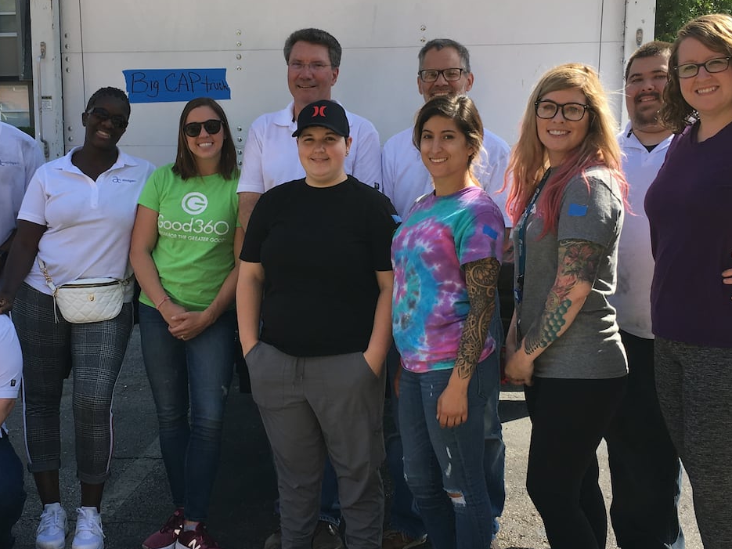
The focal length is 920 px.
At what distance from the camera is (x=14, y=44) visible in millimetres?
26729

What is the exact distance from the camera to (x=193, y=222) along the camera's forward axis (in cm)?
350

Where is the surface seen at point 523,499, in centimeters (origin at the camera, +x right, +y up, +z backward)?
(74, -107, -441)

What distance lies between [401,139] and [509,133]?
683 millimetres

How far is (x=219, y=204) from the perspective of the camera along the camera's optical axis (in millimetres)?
3531

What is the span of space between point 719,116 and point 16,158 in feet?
9.18

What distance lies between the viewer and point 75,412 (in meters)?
3.66

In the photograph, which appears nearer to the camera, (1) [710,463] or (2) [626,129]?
(1) [710,463]

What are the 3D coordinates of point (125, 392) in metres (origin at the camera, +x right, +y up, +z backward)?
(-1.62, -0.80, -6.10)

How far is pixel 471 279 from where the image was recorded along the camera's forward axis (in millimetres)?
2846

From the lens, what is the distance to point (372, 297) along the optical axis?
3119mm

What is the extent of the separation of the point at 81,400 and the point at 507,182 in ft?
6.17

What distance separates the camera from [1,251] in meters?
3.79

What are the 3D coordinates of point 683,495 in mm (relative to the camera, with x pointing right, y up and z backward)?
(1480, -1032, -4392)

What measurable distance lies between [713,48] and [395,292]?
1.18 meters

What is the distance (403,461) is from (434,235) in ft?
2.74

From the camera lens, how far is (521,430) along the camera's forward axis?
5464 millimetres

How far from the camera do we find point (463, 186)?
2988mm

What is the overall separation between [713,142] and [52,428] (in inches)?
106

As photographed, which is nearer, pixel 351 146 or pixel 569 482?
pixel 569 482

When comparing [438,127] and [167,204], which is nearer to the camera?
[438,127]
